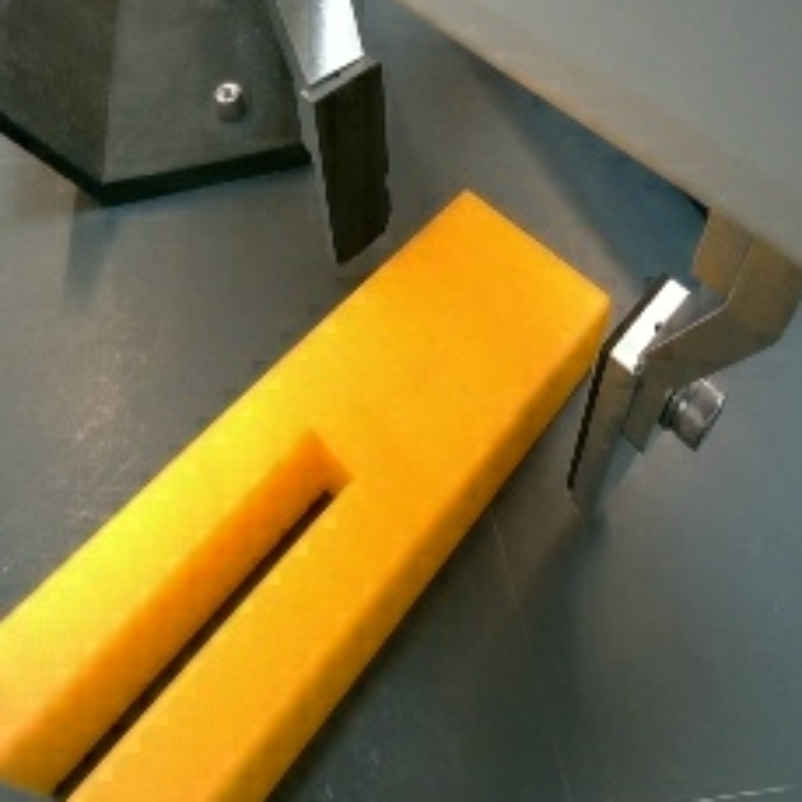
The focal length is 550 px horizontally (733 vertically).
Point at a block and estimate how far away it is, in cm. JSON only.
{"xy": [316, 597], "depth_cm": 10.8}
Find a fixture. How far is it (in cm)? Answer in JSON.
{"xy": [145, 106], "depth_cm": 20.5}
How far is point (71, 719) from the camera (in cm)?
10.3
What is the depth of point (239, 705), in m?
0.099
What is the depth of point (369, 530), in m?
0.114
